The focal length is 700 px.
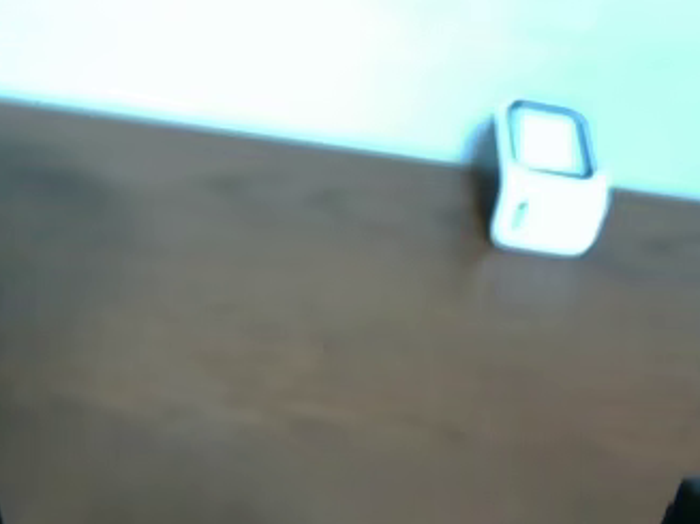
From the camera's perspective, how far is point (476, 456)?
0.39 metres

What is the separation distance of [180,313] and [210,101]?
25.3cm

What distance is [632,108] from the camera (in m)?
0.64

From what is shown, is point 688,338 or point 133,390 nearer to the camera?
point 133,390

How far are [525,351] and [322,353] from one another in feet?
0.47

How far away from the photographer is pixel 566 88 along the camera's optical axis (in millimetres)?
625

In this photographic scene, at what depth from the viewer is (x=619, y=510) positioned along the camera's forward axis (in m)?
0.39

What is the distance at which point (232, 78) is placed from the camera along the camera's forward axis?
60.4cm

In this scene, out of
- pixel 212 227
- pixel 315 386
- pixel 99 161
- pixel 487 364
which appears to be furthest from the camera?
pixel 99 161

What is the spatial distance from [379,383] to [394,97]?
0.30 meters

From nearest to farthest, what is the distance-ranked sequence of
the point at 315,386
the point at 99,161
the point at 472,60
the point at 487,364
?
the point at 315,386 < the point at 487,364 < the point at 99,161 < the point at 472,60

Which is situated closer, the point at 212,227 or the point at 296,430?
the point at 296,430

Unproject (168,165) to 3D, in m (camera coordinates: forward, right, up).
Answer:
(0.563, -0.148, 0.078)

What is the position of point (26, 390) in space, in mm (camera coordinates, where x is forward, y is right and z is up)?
(363, -172, -68)

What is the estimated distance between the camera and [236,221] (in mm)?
523

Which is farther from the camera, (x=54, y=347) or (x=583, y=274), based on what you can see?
(x=583, y=274)

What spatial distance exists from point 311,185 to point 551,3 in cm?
24.9

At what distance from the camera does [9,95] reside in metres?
0.60

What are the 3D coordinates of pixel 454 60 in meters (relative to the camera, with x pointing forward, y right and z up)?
(0.605, 0.090, 0.173)

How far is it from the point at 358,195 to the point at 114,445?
0.31 meters

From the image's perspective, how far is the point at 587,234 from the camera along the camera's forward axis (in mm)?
557

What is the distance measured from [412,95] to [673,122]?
0.804 ft

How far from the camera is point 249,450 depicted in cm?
36.4
